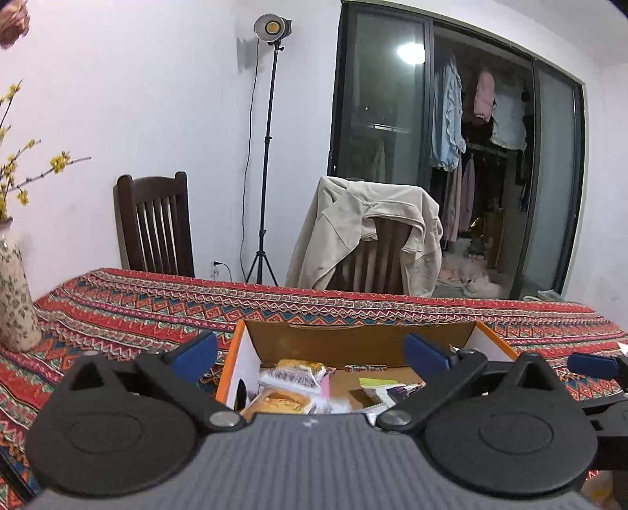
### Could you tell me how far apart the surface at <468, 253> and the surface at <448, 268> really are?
approximately 0.5 meters

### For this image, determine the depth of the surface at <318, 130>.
approximately 1.7 meters

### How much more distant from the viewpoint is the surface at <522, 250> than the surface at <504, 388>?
approximately 2.0 meters

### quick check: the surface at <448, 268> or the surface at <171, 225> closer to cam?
the surface at <171, 225>

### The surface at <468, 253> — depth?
approximately 3.4 meters

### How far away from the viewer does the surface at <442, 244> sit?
approximately 3.2 meters

